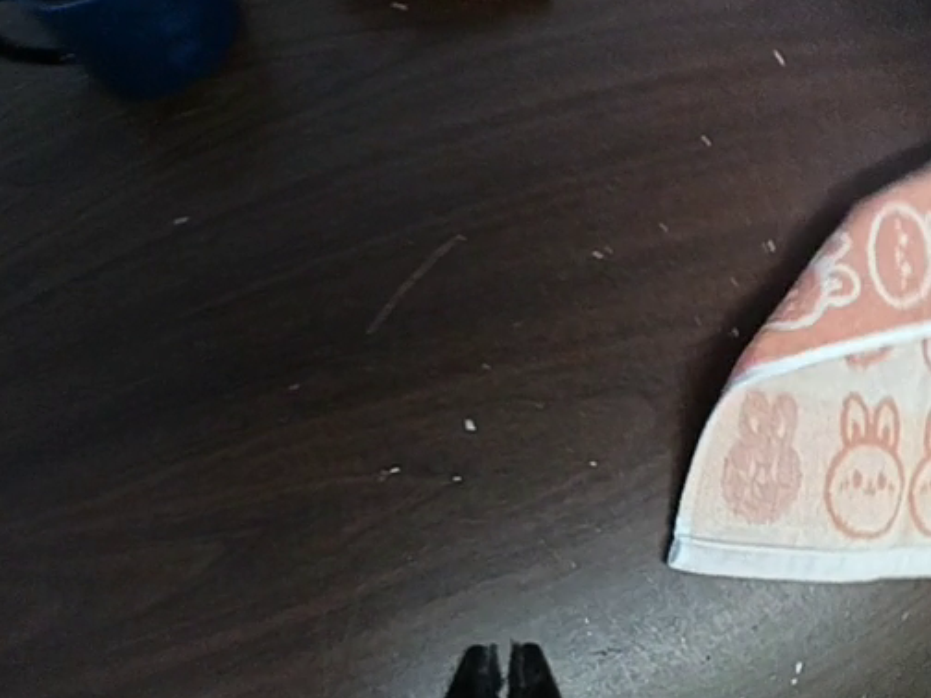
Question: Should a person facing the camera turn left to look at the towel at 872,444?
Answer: yes

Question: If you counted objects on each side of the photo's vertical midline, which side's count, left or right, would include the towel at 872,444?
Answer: right

